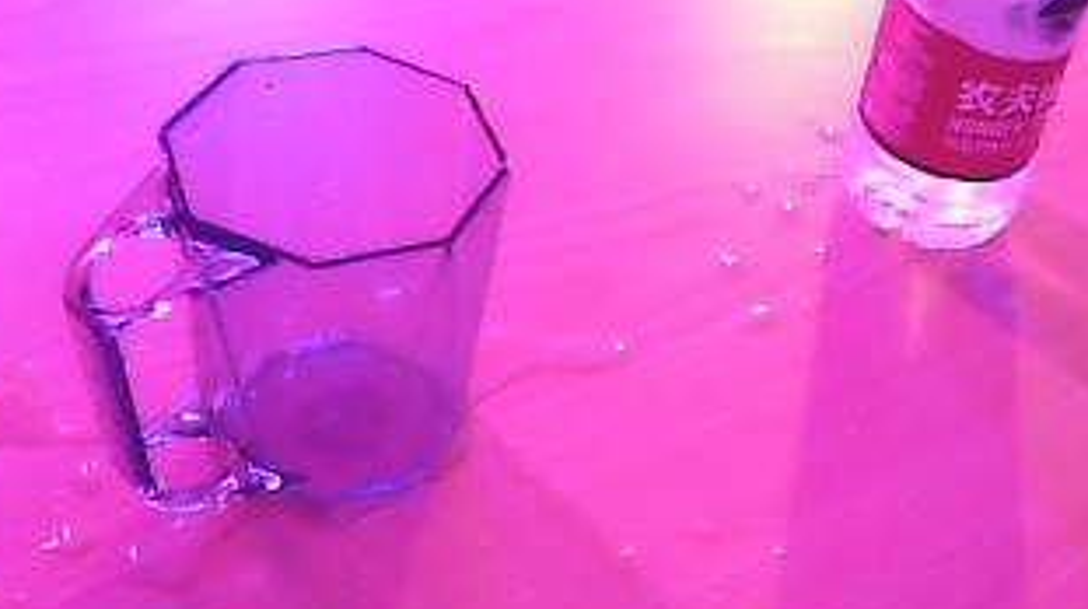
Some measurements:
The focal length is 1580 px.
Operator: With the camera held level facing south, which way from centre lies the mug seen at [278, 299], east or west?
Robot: East
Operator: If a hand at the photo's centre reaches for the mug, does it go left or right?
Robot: Left
